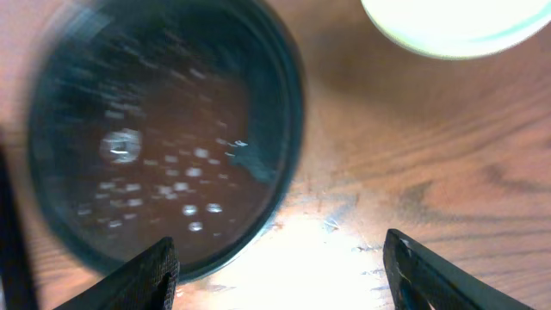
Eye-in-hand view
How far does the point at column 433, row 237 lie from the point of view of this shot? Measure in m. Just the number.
0.262
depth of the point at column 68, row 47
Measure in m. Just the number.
0.352
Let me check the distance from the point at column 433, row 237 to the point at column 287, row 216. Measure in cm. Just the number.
14.1
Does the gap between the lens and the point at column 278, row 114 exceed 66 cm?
no
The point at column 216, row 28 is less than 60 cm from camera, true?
yes
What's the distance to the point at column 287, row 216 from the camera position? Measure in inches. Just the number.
11.5
